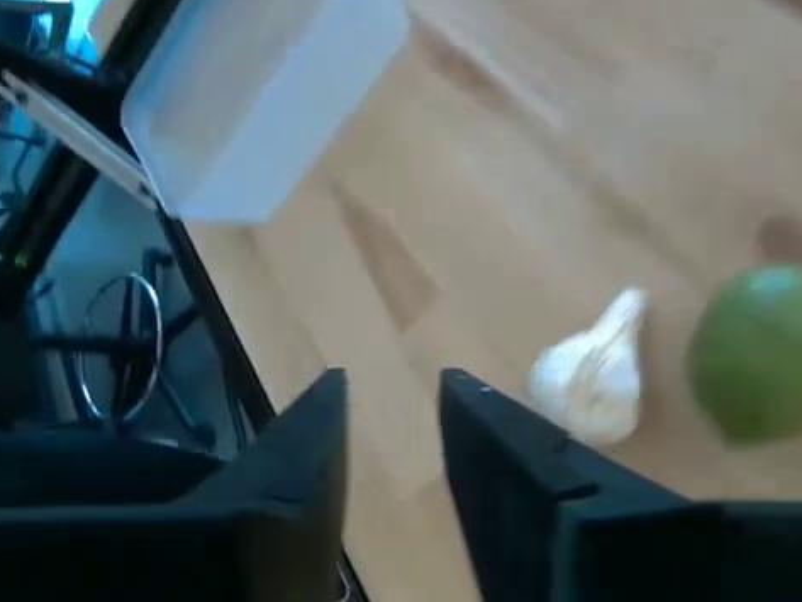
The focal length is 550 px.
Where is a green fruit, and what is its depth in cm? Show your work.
Pixel: (774, 351)
Edge pixels: (761, 268), (787, 436)
Span in the image = √((787 - 761)² + (436 - 268)²) = 170 px
Physical span ≈ 5.5 cm
Distance from the camera = focal length × physical span / span in the image = 550 × 5.5 / 170 = 17.8 cm
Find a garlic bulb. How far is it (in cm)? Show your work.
Pixel: (595, 373)
Edge pixels: (535, 361), (640, 368)
Span in the image = √((640 - 535)² + (368 - 361)²) = 105 px
Physical span ≈ 3.8 cm
Distance from the camera = focal length × physical span / span in the image = 550 × 3.8 / 105 = 19.9 cm
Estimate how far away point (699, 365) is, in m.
0.19
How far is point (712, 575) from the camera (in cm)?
3.8
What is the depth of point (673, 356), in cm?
21.9
